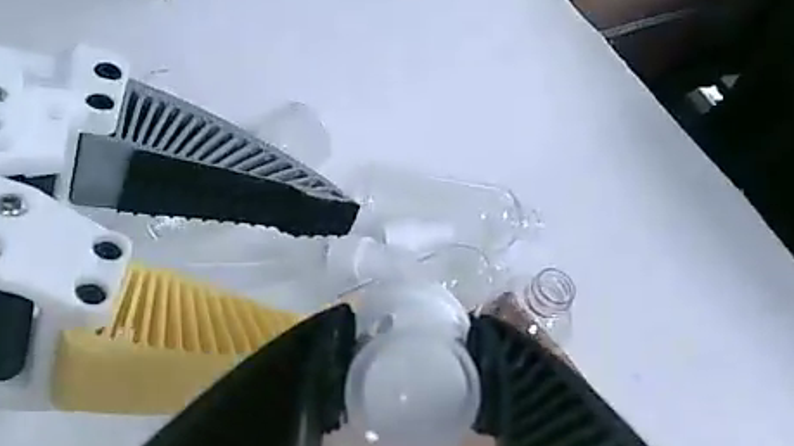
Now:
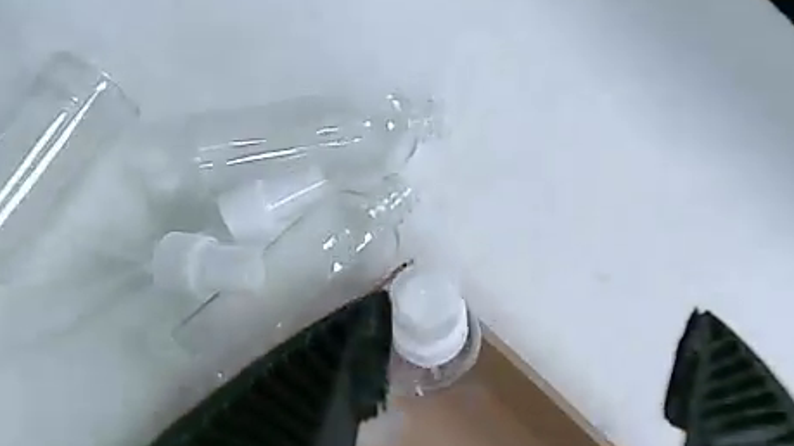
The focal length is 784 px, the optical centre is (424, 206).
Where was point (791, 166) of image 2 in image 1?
out of view
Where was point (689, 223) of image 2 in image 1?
[714, 355]
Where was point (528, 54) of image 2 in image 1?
[613, 205]
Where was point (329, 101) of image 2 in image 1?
[468, 187]
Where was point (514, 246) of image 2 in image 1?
[583, 326]
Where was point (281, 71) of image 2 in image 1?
[439, 158]
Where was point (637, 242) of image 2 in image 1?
[674, 355]
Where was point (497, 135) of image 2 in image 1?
[582, 249]
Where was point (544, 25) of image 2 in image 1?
[626, 190]
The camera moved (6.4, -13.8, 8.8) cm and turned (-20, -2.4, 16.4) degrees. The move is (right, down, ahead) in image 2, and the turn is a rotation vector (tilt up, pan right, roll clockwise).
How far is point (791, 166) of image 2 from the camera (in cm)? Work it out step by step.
In image 1: out of view, so can't triangulate
Depth ≈ 39.2 cm
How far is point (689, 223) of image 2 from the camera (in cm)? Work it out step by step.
In image 1: (714, 355)
Lens distortion: small
Corrected for the turn = (714, 355) rotated by (20, 2.4, -16.4) degrees = (748, -14)
Parallax in y = -14 - 223 = -237 px
Pixels from centre = -14 - 206 = -220 px
Depth = (focal length · move down - pixels from centre · move ahead) / parallax = (784 · (-13.8) - (-220) · 8.8) / (-237) = (-10819.2 - (-1936)) / (-237) = -8883.2 / (-237) = 37.5 cm
